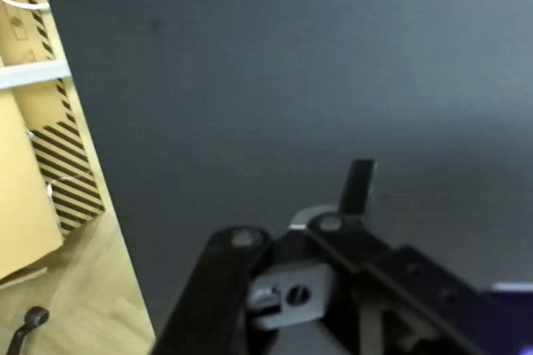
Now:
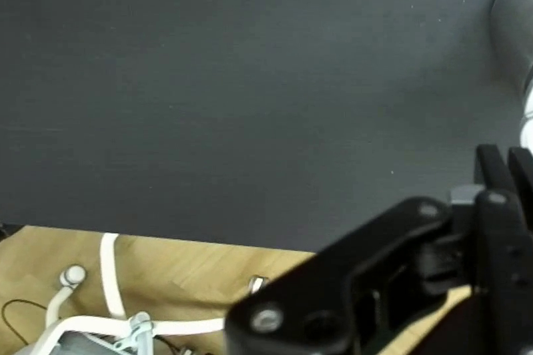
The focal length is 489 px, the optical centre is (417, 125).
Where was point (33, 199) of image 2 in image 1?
out of view
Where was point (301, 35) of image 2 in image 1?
[521, 261]
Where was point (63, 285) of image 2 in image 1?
out of view
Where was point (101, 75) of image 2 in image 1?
hidden
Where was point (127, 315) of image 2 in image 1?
out of view
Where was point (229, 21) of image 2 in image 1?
[450, 258]
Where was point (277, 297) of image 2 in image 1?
on the gripper
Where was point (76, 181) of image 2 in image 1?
out of view
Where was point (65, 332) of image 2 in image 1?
out of view
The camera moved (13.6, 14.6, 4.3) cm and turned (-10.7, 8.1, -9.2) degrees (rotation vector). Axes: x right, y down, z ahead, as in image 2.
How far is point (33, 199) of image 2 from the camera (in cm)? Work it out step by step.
Same point in image 1: out of view, so can't triangulate
Depth by eye ≈ 61.5 cm
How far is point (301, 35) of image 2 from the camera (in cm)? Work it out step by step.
Same point in image 1: (521, 261)
Lens distortion: small
Corrected for the turn = (521, 261) rotated by (10.7, -8.1, 9.2) degrees = (433, 174)
Shift in y = 174 - 35 = 139 px
Pixels from centre = 174 - 125 = 49 px
Depth = (focal length × move down - pixels from centre × move ahead) / shift = (489 × 14.6 - 49 × 4.3) / 139 = (7139.4 - 210.7) / 139 = 6928.7 / 139 = 49.8 cm
